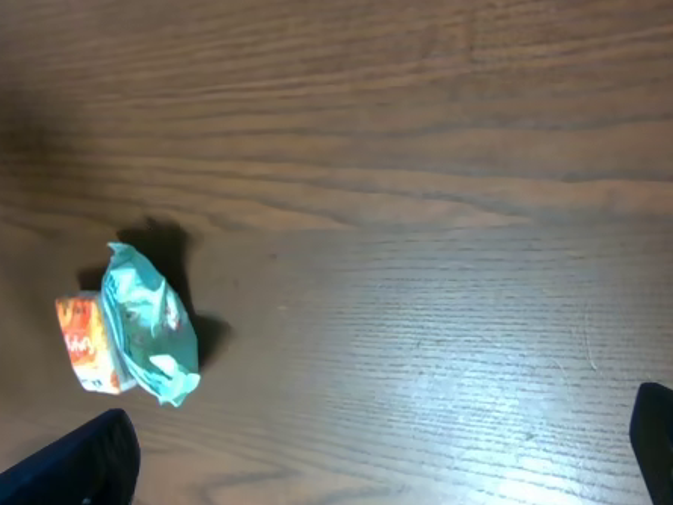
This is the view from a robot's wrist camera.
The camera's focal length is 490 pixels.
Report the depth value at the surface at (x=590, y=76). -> Somewhere near 230 millimeters.
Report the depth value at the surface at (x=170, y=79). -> Somewhere near 329 millimeters.
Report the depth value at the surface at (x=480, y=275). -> Somewhere near 274 millimeters.
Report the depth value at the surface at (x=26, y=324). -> Somewhere near 448 millimeters.
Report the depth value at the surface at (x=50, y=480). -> Somewhere near 74 millimeters.
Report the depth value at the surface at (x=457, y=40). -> Somewhere near 252 millimeters.
